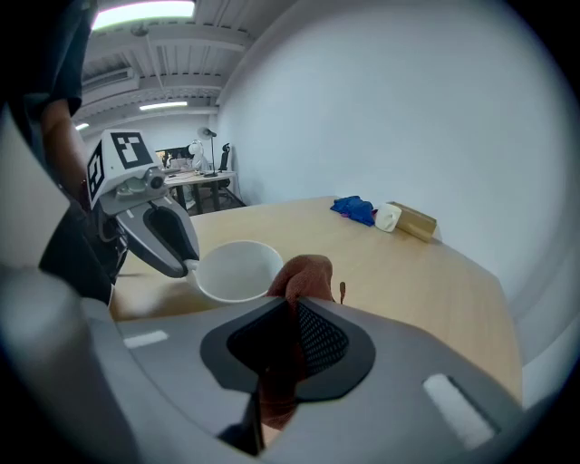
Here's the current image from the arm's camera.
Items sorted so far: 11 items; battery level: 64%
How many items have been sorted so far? 11 items have been sorted so far.
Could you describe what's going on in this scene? A gripper is holding a reddish-brown piece of fabric over a light wooden table, while a second gripper with black-and-white markers reaches toward a white container. Farther back on the table are a crumpled blue item and a tan object lying near a plain white wall. In the distance there is another desk with equipment under ceiling lights.
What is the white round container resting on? It is resting on the light wooden table.
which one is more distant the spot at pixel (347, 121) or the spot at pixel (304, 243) The spot at pixel (347, 121)
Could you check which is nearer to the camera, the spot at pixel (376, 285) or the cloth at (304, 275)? The cloth at (304, 275)
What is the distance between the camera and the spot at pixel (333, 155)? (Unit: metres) ~0.793m
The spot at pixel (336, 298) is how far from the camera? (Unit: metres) ~0.210m
